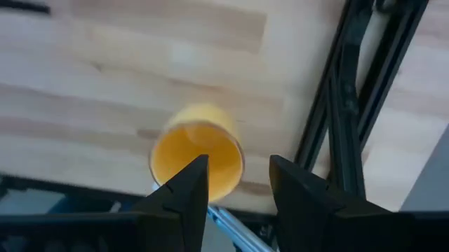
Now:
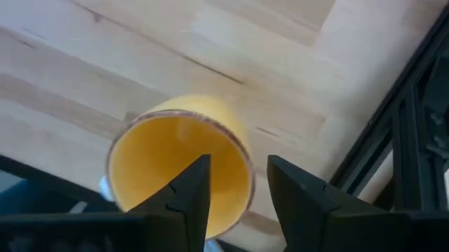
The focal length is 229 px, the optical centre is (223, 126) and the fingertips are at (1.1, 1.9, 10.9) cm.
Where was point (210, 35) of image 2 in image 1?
[187, 60]
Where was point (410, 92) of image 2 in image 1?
[332, 71]
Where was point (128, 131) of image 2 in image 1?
[157, 143]
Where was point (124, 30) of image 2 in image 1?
[122, 71]
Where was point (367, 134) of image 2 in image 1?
[314, 107]
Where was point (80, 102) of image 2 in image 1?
[105, 130]
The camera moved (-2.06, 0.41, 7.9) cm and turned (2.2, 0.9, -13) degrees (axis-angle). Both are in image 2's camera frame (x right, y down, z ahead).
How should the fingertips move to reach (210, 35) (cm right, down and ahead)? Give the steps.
In image 1: (187, 60)
Lens distortion: small
Corrected for the turn = (187, 60) rotated by (-2.2, -0.9, 13) degrees = (198, 63)
Disparity in y = 63 - 35 = 28 px
Pixels from centre = 63 - 126 = -63 px
Depth = (focal length × move down - pixels from centre × move ahead) / disparity = (229 × 0.41 - (-63) × 7.9) / 28 = (93.89 - (-497.7)) / 28 = 591.59 / 28 = 21.1 cm
Right of the camera = (x - centre x) × depth / focal length = (210 - 223) × 21.1 / 229 = -1.2 cm
Down from the camera = (y - centre y) × depth / focal length = (35 - 126) × 21.1 / 229 = -8.4 cm
From the fingertips = (right, down, depth) - fingertips = (-1.2, -8.4, 21.1) - (1.1, 1.9, 10.9) = (-2.3, -10.3, 10.2) cm
Between the fingers? no
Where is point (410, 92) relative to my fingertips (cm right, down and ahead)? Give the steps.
In image 1: (332, 71)
Lens distortion: small
Corrected for the turn = (332, 71) rotated by (-2.2, -0.9, 13) degrees = (335, 106)
Disparity in x = 335 - 410 = -75 px
Pixels from centre = 335 - 223 = 112 px
Depth = (focal length × move right - pixels from centre × move ahead) / disparity = (229 × (-2.06) - 112 × 7.9) / (-75) = (-471.74 - 884.8) / (-75) = -1356.54 / (-75) = 18.1 cm
Right of the camera ≈ 15.0 cm
Down from the camera ≈ -2.8 cm
From the fingertips = (right, down, depth) - fingertips = (15.0, -2.8, 18.1) - (1.1, 1.9, 10.9) = (13.9, -4.7, 7.2) cm
Between the fingers? no
